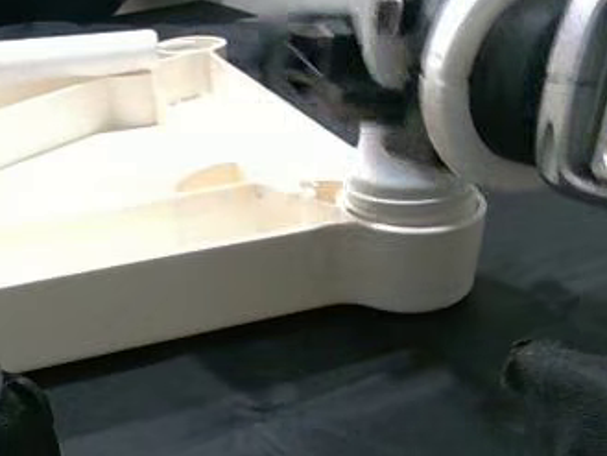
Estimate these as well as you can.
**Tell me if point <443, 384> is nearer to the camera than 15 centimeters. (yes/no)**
No

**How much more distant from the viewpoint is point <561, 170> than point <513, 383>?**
7.3 centimeters

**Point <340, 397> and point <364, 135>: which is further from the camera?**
Point <364, 135>

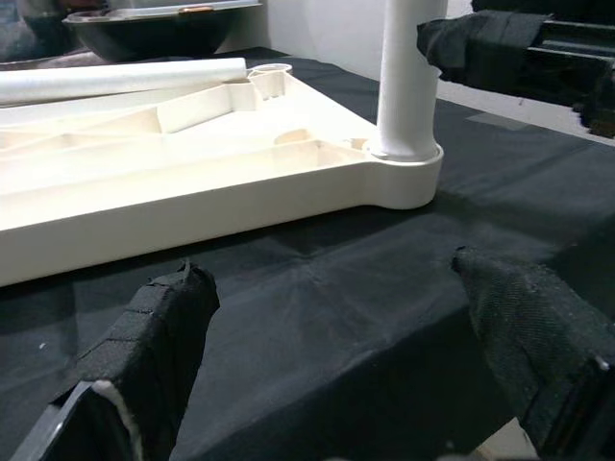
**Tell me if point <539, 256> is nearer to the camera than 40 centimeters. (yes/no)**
Yes

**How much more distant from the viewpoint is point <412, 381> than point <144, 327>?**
10.7 centimeters

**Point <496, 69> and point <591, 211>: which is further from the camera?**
Point <591, 211>

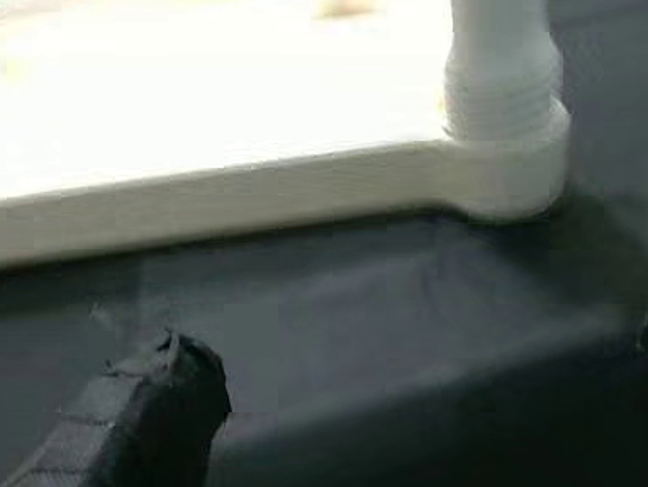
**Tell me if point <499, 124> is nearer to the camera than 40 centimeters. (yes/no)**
Yes

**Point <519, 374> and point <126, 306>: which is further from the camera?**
Point <126, 306>

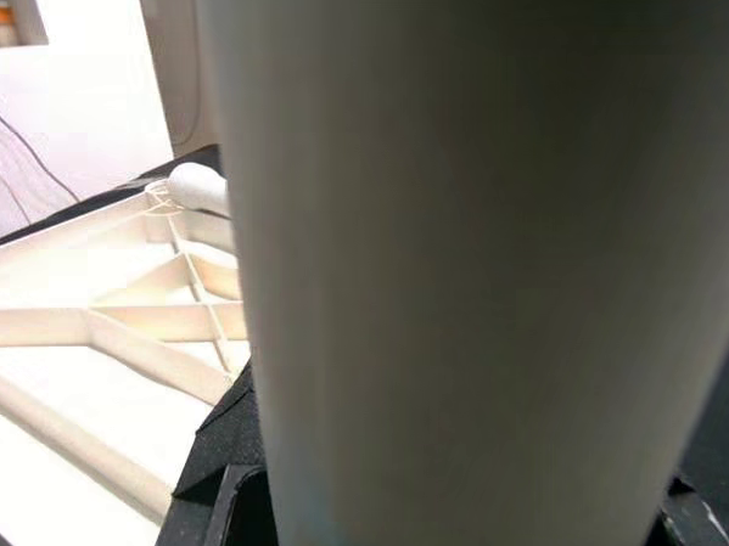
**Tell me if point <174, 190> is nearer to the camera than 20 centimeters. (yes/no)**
No

